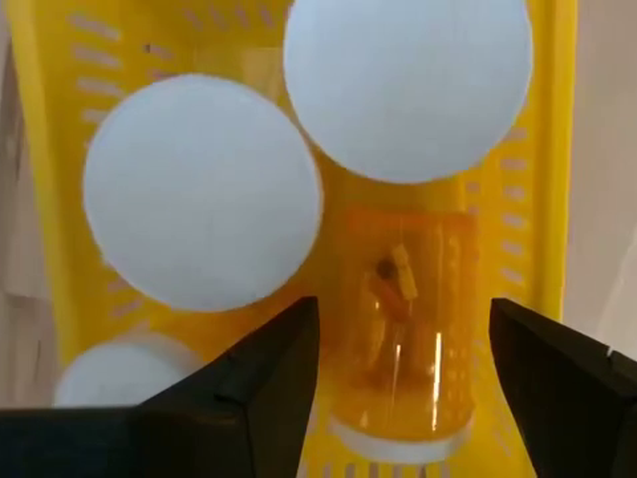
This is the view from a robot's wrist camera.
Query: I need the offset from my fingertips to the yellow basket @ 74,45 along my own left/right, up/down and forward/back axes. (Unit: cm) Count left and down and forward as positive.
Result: 7.9, -6.3, 1.2
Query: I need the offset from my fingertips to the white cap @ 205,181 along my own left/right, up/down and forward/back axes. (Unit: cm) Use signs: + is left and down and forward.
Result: 4.0, -3.9, -2.0
